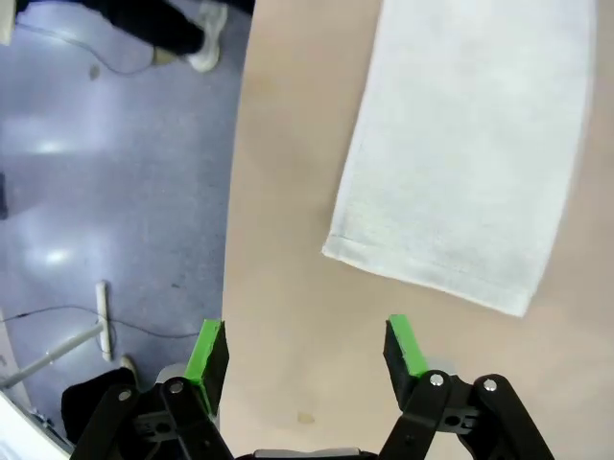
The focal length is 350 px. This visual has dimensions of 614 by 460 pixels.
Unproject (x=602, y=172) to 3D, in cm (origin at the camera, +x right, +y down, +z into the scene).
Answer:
(24.3, -5.3, 20.6)

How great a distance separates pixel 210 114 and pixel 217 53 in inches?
9.41

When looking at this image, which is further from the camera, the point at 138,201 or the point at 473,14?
the point at 138,201

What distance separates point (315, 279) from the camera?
0.298 m

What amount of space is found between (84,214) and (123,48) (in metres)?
0.843

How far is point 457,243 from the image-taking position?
25.6 centimetres

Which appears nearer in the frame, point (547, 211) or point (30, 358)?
point (547, 211)

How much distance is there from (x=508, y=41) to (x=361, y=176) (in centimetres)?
16.4

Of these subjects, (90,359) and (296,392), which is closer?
(296,392)

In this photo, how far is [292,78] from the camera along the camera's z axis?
262 millimetres

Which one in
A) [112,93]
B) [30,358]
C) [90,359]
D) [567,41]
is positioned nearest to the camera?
[567,41]

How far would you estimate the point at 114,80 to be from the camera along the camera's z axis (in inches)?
52.16

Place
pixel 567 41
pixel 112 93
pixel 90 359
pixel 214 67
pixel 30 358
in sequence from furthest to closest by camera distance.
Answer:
pixel 30 358, pixel 90 359, pixel 112 93, pixel 214 67, pixel 567 41

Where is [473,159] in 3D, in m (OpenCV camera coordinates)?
(0.127, -0.058, 0.237)

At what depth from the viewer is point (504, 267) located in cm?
24.9

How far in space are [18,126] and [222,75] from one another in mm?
1553

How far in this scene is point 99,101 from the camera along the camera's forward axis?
1.373m

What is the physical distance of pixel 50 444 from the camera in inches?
24.49

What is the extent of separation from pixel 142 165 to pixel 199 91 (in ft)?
1.354

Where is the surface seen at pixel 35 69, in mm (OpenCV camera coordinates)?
(-1617, -1005, 1459)

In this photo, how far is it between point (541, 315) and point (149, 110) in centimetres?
149.4

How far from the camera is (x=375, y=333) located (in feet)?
0.964

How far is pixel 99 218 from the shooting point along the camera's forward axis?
1506 millimetres
